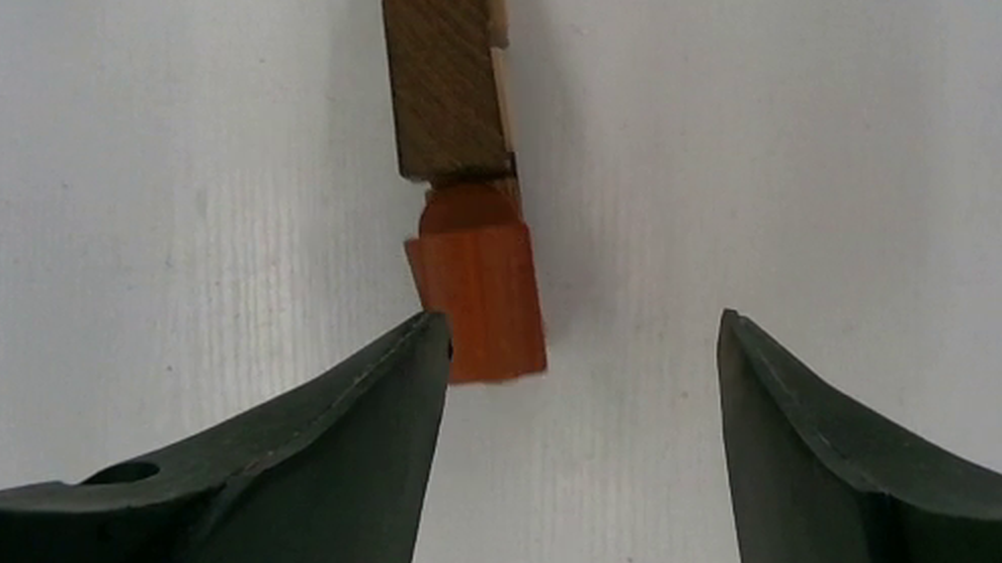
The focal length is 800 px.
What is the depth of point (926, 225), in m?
0.322
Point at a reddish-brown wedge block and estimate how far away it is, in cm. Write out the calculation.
Location: (468, 254)
Endpoints: (457, 187), (494, 382)
Size in pixels = sqrt((494 - 457)^2 + (382 - 187)^2) = 198 px
Real size: about 5.6 cm
Distance = focal length * real size / size in pixels = 800 * 5.6 / 198 = 22.6 cm
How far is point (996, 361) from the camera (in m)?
0.326
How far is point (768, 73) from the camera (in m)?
0.314
